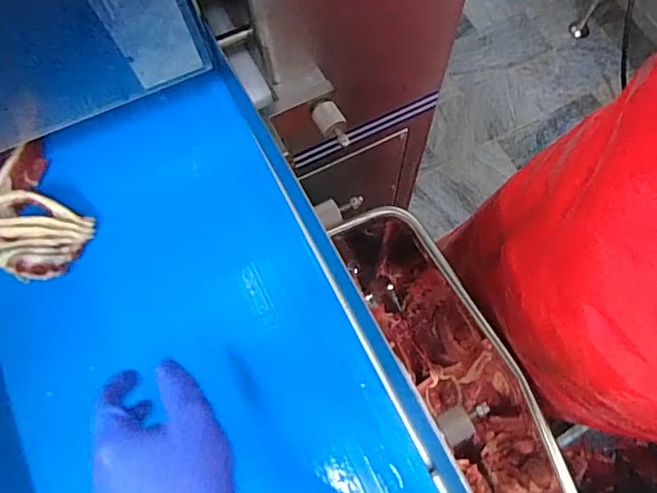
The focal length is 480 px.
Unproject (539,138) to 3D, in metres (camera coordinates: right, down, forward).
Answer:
(0.633, -0.322, 1.392)

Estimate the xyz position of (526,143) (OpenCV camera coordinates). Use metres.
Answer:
(0.594, -0.308, 1.394)

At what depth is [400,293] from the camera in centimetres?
119.1

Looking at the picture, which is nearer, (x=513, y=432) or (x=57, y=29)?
(x=57, y=29)

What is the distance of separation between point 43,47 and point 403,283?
93.2 centimetres

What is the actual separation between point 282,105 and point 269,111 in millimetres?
16

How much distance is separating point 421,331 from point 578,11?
121.1 cm

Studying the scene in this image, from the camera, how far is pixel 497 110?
4.701 ft

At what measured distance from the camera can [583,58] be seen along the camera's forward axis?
1453mm

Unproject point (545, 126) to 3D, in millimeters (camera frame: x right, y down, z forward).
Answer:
(655, -362, 1404)

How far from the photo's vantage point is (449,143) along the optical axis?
1.42 metres

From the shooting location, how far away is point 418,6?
0.54 metres

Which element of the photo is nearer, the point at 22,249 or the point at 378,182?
the point at 22,249

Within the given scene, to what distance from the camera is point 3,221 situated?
47.5 cm

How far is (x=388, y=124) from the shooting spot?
0.72 metres

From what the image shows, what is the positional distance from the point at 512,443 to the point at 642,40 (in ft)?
3.72

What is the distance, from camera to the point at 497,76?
1.47 meters

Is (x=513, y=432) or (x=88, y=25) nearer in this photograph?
(x=88, y=25)

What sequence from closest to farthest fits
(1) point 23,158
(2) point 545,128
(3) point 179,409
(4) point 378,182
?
(3) point 179,409, (1) point 23,158, (4) point 378,182, (2) point 545,128

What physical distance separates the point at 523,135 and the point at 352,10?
1.04 metres

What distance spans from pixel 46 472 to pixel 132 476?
18.9 centimetres

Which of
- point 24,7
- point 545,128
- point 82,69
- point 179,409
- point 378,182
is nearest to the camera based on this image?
point 179,409

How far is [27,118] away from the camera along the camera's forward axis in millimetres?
442
